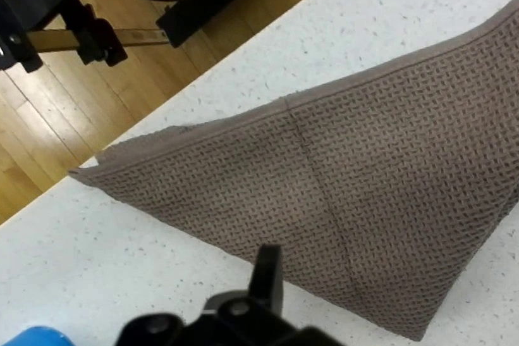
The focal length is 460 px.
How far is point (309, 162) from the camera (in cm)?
28.4
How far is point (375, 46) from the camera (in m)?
0.270
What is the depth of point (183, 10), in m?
1.050
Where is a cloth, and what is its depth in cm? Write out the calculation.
Position in the image: (353, 174)
Endpoints: (342, 78), (433, 317)
Span in pixels = √((433 − 342)² + (317 − 78)²) = 256 px
Real span ≈ 15.6 cm
Distance = focal length × real span ÷ span in pixels = 460 × 15.6 ÷ 256 = 28.0 cm
